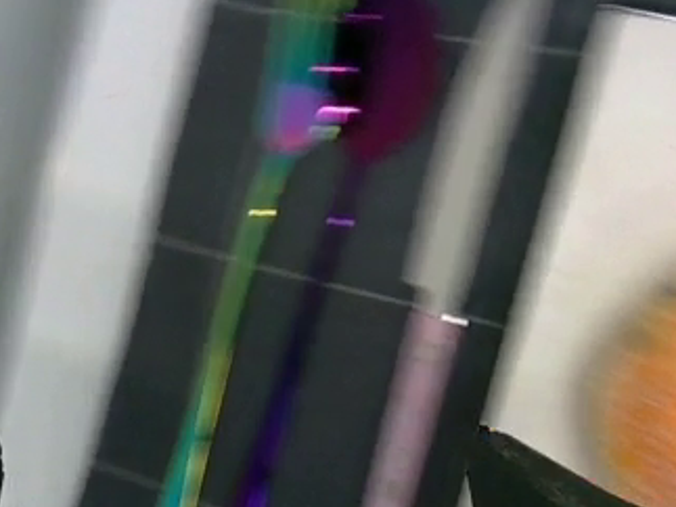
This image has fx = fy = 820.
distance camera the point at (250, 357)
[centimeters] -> 28.9 centimeters.
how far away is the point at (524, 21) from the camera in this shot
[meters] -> 0.275 meters.
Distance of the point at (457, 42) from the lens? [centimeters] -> 28.0 centimeters.
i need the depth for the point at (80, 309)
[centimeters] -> 31.6 centimeters.
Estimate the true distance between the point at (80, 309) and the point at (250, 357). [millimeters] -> 77 millimeters.
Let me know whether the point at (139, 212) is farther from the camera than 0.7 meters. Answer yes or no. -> No.
